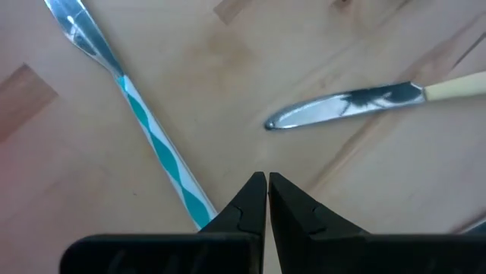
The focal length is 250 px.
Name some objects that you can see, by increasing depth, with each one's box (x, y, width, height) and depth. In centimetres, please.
1. teal and white knife: [45, 0, 172, 229]; 13.2 cm
2. cream handled knife: [264, 72, 222, 58]; 15.6 cm

